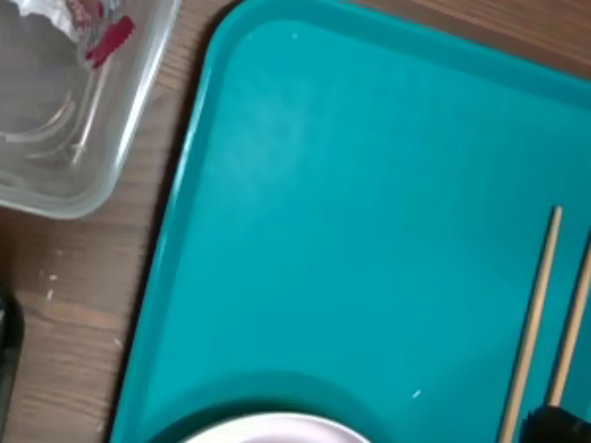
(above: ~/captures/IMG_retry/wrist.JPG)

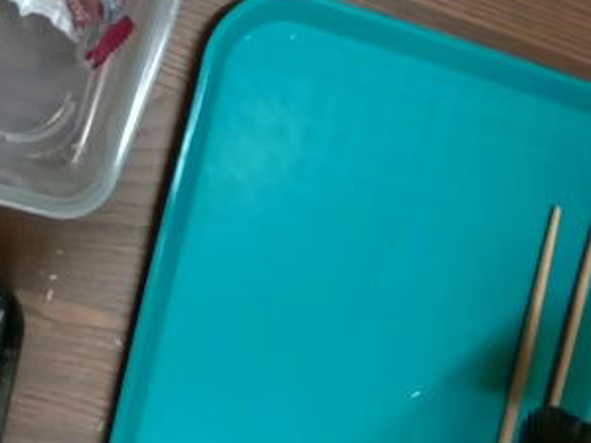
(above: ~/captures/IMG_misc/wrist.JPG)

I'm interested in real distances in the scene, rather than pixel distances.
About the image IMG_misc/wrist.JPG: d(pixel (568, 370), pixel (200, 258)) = 260 millimeters
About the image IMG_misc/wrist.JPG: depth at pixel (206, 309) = 358 millimeters
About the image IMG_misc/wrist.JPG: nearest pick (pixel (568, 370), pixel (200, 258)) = Pixel (200, 258)
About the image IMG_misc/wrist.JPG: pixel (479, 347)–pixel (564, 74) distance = 175 millimeters
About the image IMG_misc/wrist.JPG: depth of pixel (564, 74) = 406 millimeters
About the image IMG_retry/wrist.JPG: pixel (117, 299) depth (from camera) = 341 millimeters
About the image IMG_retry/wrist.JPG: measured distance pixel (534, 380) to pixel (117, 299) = 276 millimeters
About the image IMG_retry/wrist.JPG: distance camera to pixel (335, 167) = 374 millimeters
